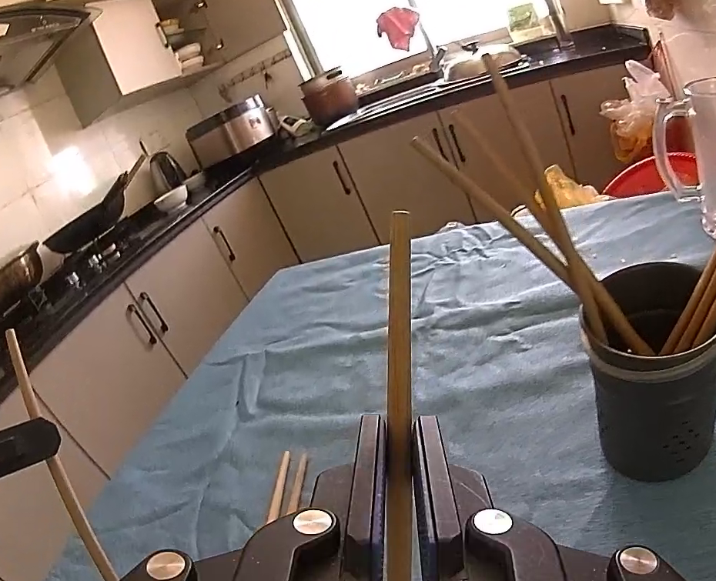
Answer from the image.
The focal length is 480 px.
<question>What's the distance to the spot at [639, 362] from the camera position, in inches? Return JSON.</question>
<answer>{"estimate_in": 7.0}</answer>
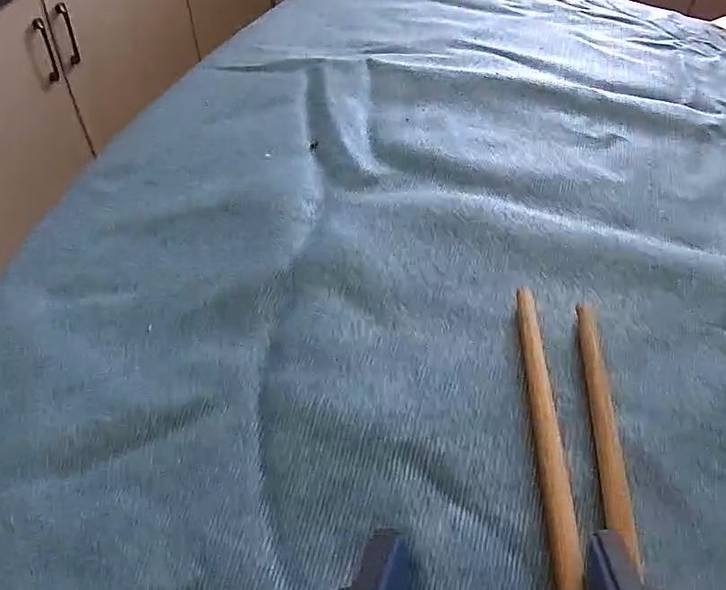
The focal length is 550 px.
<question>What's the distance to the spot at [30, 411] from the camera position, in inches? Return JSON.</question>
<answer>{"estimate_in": 6.3}</answer>
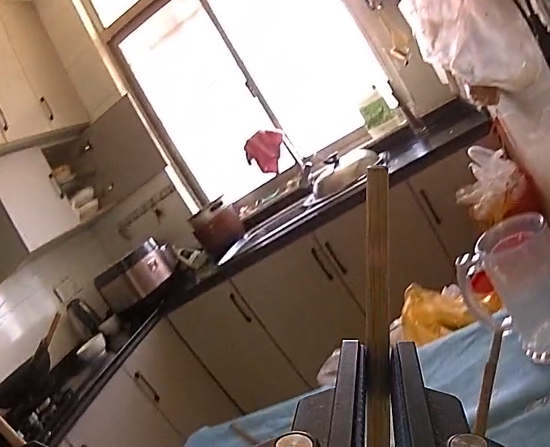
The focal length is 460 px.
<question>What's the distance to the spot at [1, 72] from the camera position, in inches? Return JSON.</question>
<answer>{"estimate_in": 70.4}</answer>
